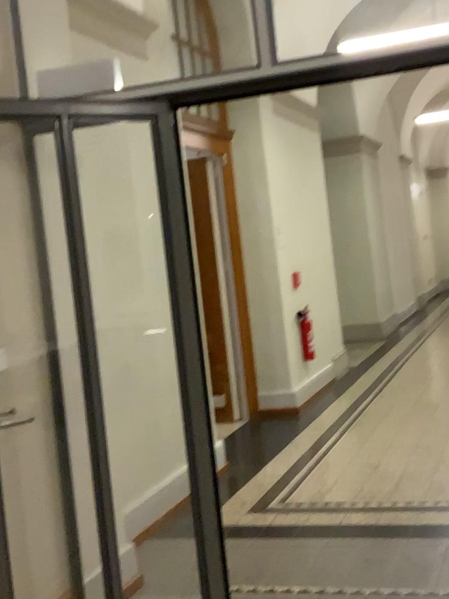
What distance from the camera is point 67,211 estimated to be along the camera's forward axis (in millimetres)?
3048

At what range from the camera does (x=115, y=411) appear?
467cm

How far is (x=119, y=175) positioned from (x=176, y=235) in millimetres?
939

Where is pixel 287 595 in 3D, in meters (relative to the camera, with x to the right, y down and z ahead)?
(0.27, 1.26, 3.73)

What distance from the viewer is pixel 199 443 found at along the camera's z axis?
10.8 ft

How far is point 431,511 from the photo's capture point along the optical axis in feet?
14.9

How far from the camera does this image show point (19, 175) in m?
3.39

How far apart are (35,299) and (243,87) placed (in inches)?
47.2

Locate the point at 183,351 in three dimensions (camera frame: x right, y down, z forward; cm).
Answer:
(-15, 20, 329)

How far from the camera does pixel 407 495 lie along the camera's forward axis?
4793 mm

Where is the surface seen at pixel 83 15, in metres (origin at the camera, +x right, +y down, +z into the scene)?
(-0.77, -1.56, 4.66)

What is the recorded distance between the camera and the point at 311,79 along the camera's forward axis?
3117 millimetres

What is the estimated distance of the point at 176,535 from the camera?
15.4ft

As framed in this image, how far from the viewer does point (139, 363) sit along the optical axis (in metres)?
4.85
